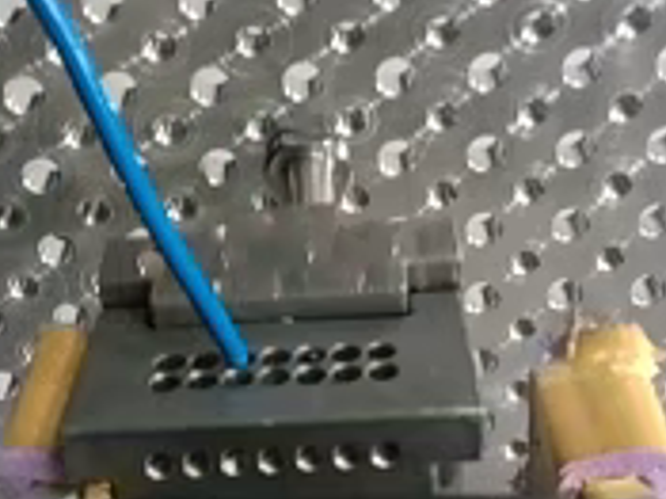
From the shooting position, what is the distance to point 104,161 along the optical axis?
9.95 inches

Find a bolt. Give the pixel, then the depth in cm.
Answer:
(310, 169), 24.5 cm

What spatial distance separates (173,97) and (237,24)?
2.2cm

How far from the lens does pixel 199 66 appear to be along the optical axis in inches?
9.47

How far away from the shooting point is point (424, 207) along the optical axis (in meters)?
0.261

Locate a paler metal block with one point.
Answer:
(260, 283)

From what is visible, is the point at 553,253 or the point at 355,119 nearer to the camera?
the point at 355,119

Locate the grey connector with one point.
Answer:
[279,375]

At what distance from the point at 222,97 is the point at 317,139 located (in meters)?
0.022

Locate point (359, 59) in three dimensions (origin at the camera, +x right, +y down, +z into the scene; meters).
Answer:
(0.006, -0.040, 0.240)

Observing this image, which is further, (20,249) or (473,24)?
(20,249)

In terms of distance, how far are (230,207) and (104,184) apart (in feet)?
0.094

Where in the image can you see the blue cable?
(43,1)

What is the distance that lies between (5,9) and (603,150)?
131 mm

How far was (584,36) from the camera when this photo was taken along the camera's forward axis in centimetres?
23.8

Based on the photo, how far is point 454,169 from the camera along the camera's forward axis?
0.256 meters

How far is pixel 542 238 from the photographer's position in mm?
266

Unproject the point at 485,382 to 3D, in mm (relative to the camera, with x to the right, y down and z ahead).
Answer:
(38, 34, 291)

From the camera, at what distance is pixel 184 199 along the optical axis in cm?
25.9

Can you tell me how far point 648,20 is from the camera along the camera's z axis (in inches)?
9.31
